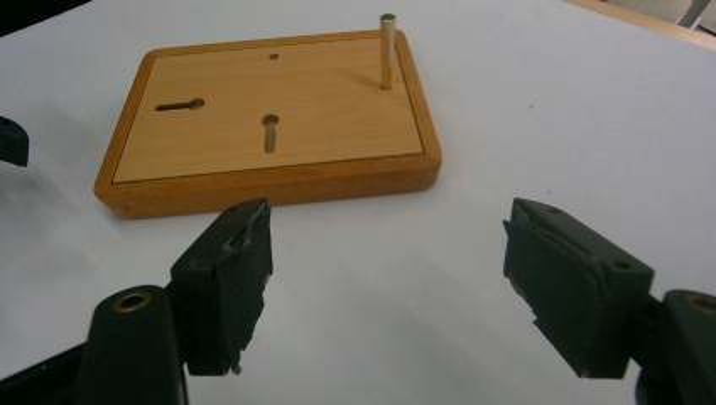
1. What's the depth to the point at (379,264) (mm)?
It's about 173 millimeters away.
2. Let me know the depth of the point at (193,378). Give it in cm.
14.8 centimeters.
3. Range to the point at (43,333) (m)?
That's 0.160 meters.
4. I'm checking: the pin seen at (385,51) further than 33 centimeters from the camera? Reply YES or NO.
NO
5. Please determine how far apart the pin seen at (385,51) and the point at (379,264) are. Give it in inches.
Around 4.6 inches.
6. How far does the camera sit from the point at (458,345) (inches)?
Around 6.0 inches.
